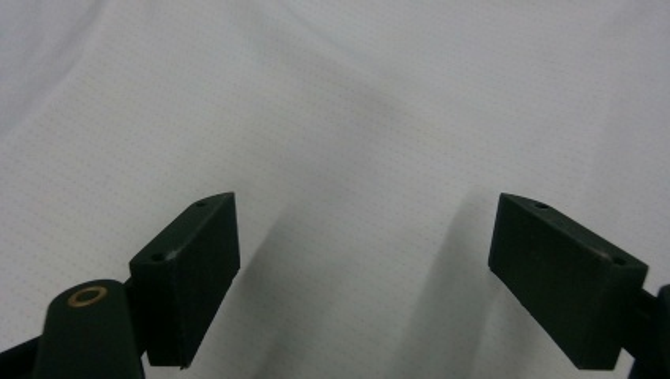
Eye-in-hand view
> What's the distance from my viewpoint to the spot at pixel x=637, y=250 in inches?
Close to 4.6 inches.
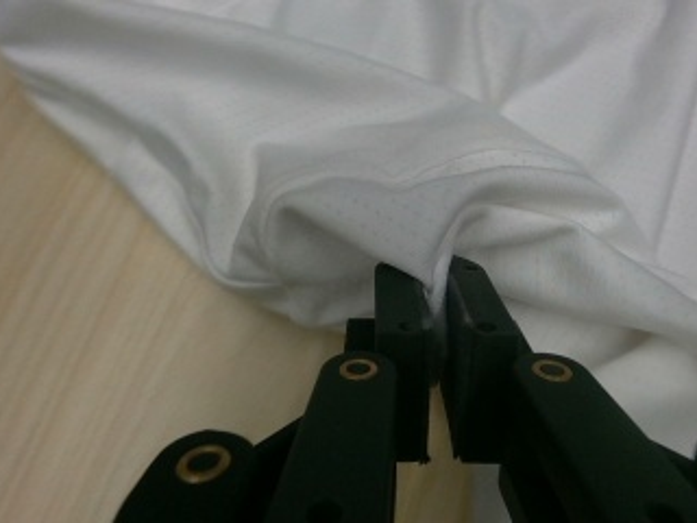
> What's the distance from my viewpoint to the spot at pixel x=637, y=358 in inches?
Close to 4.1 inches.
